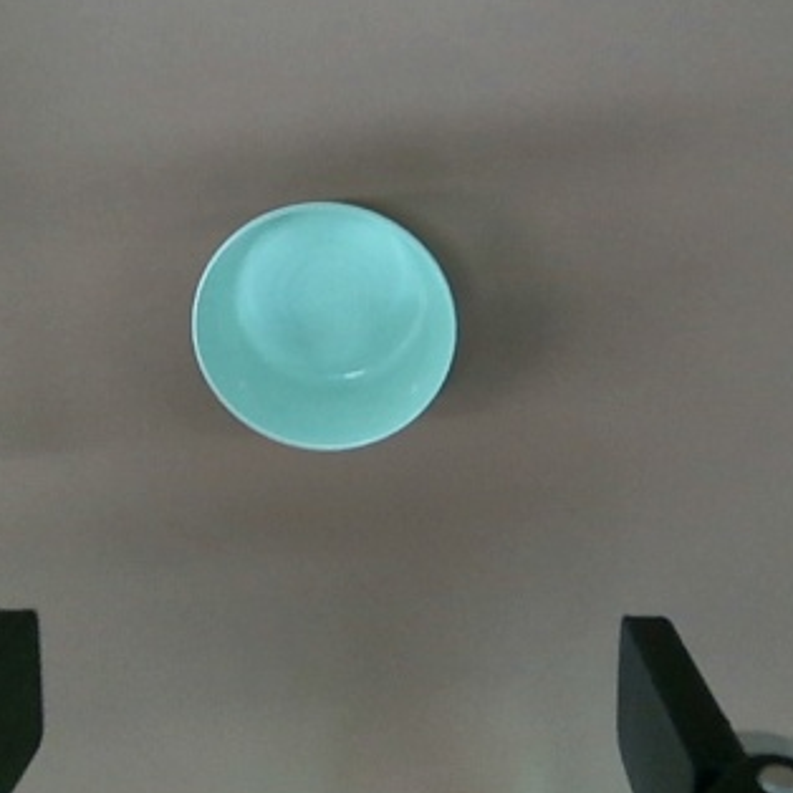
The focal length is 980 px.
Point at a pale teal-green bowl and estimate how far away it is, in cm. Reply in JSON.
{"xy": [324, 311], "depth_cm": 50.1}
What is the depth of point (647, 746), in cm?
13.0
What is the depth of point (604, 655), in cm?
57.4
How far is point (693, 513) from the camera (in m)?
0.54
